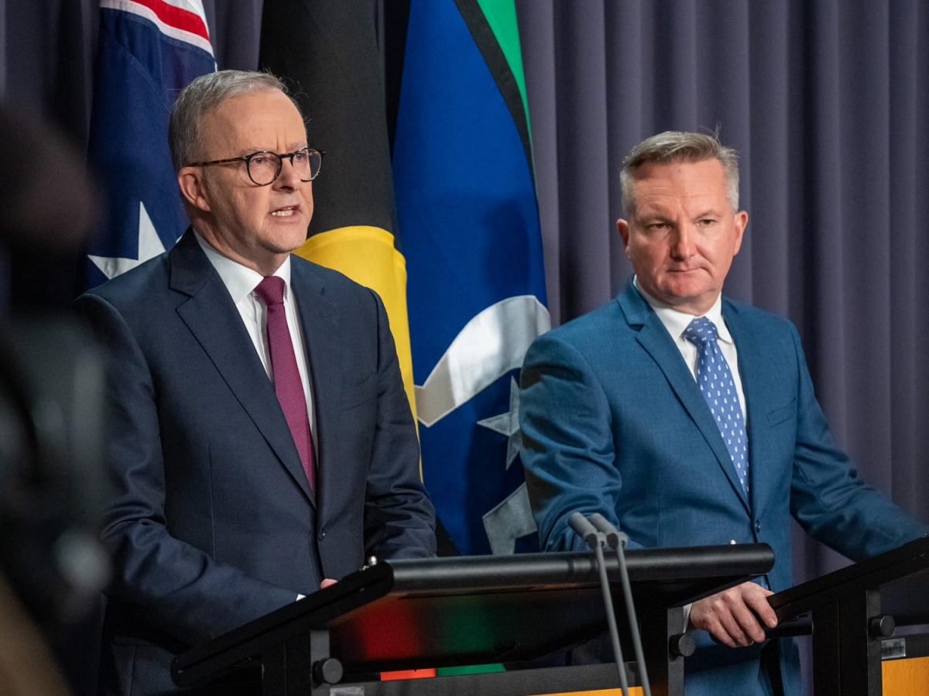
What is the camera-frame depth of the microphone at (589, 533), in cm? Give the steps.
Opposite edges: (577, 512), (595, 549)
True size parallel to the image plane ≈ 4.4 cm
Size in the image = √((595 - 577)² + (549 - 512)²) = 41 px
Focal length ≈ 3070 px
Depth = focal length × true size / size in the image = 3070 × 4.4 / 41 = 329.5 cm
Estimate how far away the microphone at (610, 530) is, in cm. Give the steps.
Opposite edges: (596, 512), (622, 546)
True size parallel to the image plane ≈ 4.6 cm
Size in the image = √((622 - 596)² + (546 - 512)²) = 43 px
Depth = focal length × true size / size in the image = 3070 × 4.6 / 43 = 328.4 cm
